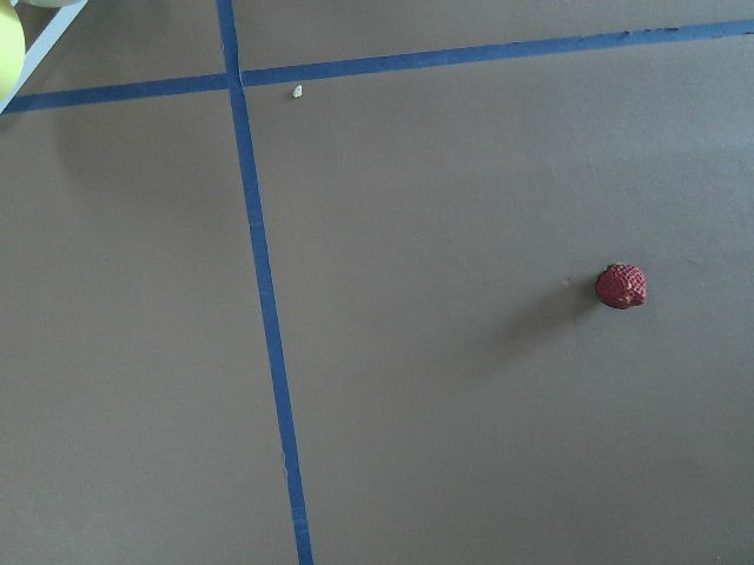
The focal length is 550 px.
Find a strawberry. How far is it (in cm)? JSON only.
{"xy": [621, 285], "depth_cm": 35.4}
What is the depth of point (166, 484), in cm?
36.9
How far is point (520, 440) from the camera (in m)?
0.387
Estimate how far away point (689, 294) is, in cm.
38.9
